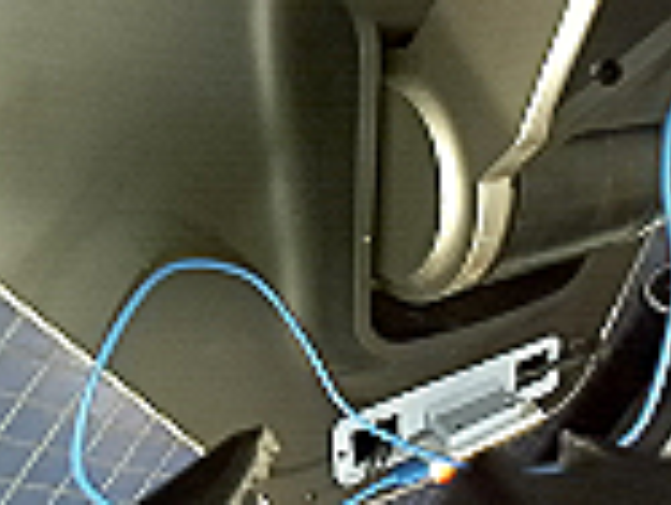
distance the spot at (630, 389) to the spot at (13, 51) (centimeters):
157
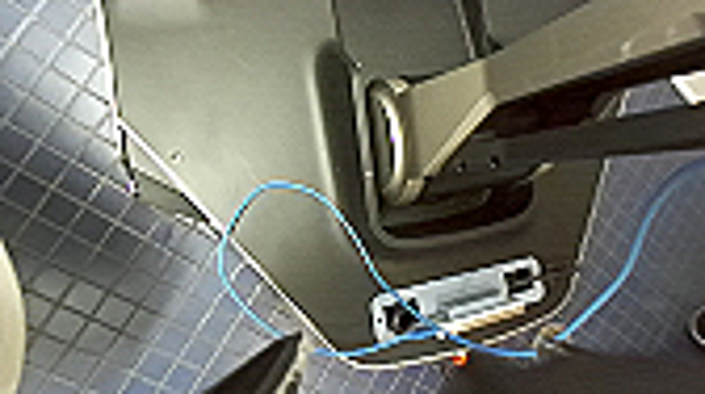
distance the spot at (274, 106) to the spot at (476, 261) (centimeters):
28
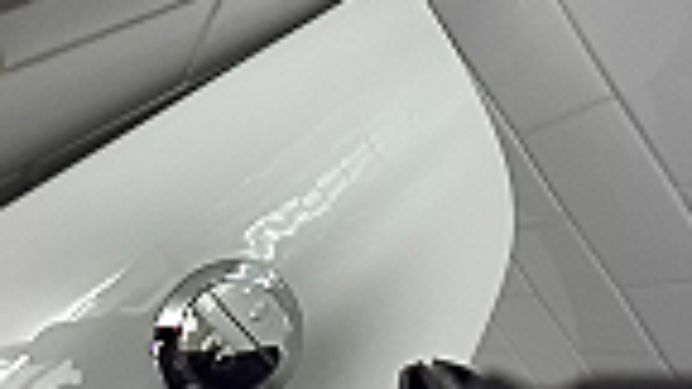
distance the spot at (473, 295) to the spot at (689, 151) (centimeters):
17
